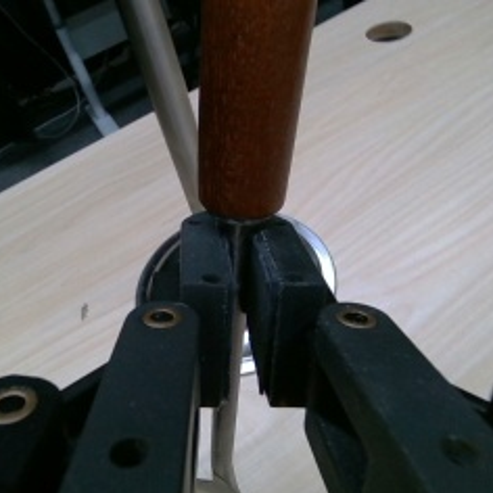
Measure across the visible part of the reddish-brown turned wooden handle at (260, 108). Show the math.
Physical size ≈ 1.9 cm
Endpoints: (201, 107), (297, 110)
Apparent size = √((297 - 201)² + (110 - 107)²) = 96 px
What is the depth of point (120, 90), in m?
1.928
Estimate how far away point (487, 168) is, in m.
0.352
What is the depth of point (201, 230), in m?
0.100
